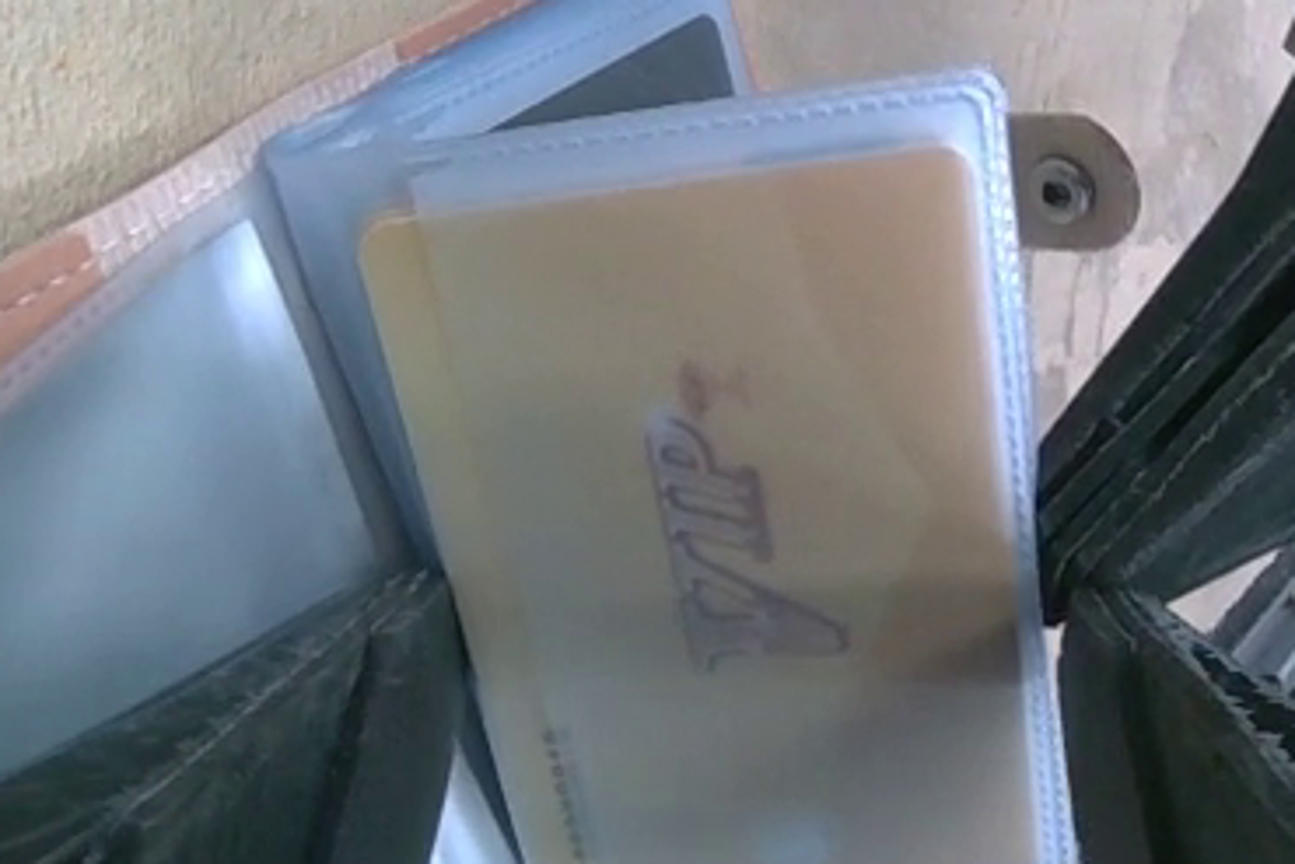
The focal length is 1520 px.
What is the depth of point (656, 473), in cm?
13.9
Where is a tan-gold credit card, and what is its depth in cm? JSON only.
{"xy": [698, 355], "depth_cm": 13.4}
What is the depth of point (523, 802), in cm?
15.0
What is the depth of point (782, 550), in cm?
14.2
